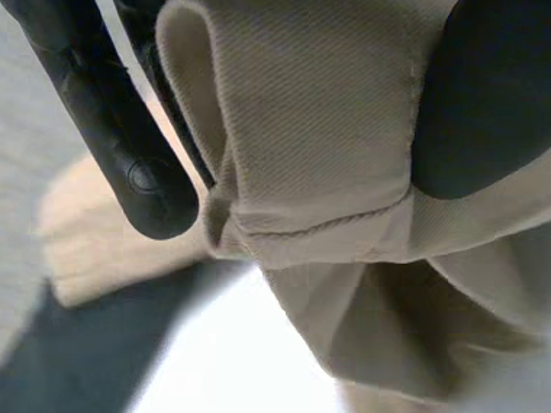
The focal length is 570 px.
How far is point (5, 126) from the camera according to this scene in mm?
675

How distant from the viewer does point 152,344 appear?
37.7cm

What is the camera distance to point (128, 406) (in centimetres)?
35.7

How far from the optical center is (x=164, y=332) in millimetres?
380

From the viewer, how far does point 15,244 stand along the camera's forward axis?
690 mm

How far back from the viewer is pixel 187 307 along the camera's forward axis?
0.38 meters

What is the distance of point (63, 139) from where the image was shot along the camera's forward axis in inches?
27.74

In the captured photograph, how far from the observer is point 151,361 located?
0.37m

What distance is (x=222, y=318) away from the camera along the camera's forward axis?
0.35 metres
